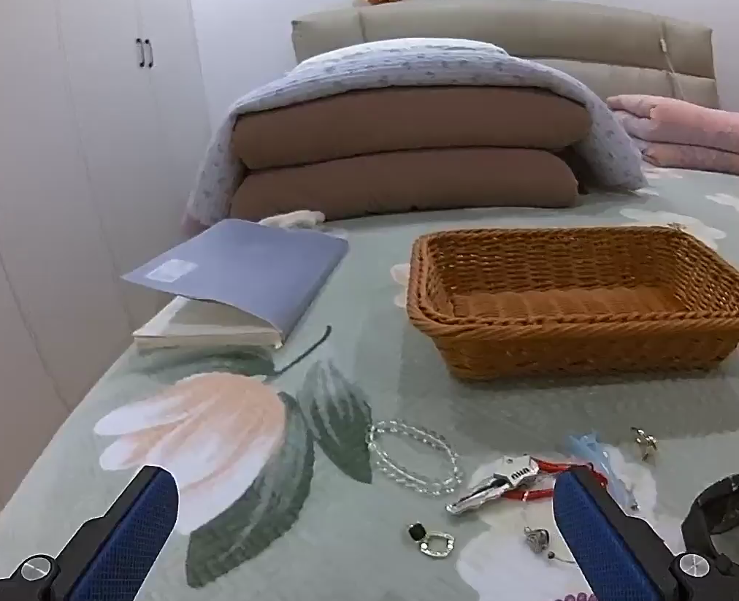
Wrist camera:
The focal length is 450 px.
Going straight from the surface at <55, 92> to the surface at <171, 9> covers 0.904 m.
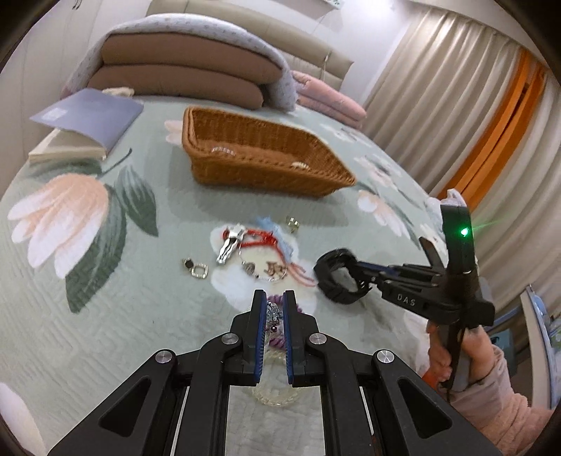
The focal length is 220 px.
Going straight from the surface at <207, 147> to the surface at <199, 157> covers 0.136 m.
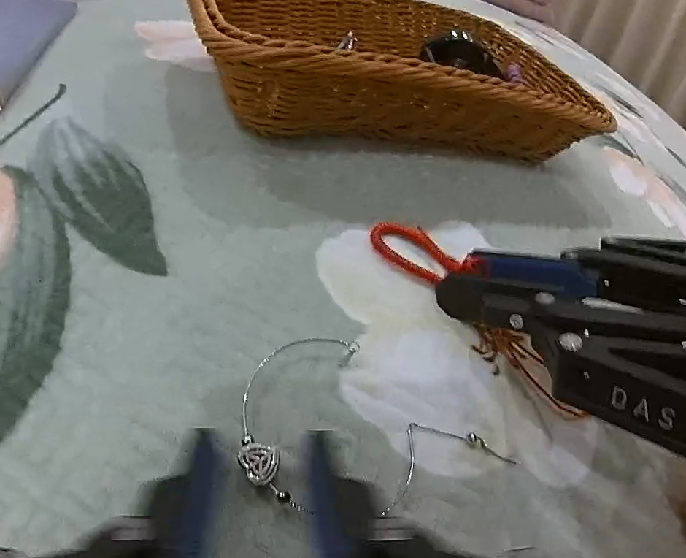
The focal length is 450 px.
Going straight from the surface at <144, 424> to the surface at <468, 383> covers 0.112 m.
